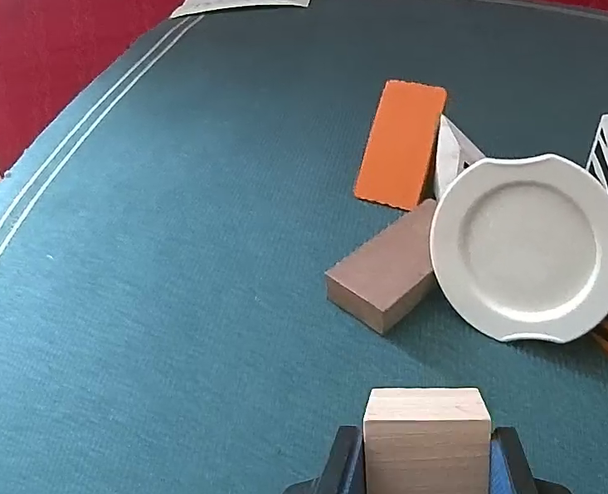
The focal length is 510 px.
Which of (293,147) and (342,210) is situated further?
(293,147)

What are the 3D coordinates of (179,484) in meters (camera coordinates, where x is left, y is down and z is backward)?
(0.040, 0.067, -0.138)

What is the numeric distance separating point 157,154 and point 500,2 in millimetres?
427

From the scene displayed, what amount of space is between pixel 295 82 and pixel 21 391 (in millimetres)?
252

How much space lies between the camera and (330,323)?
0.178m

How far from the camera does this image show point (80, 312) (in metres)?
0.194

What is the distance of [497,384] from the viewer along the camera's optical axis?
15.1 centimetres

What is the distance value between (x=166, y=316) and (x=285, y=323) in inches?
1.84

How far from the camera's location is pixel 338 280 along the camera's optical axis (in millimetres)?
173

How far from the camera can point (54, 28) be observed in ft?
2.117

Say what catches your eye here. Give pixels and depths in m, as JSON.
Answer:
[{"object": "flat orange block", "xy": [400, 144], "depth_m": 0.223}, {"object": "pale wooden cube", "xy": [426, 452], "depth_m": 0.107}, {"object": "white plate", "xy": [527, 252], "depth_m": 0.156}, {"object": "green tablecloth", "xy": [139, 264], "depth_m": 0.211}, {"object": "brown wooden block", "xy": [380, 286], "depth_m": 0.171}]

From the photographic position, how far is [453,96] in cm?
31.0

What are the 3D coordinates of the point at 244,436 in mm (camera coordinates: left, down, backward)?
(20, 56, -148)

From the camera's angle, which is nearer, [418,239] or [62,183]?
[418,239]

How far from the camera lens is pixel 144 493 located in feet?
0.446

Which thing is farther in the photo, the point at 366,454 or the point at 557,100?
the point at 557,100

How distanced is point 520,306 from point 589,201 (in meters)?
0.043

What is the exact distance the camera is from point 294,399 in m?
0.156
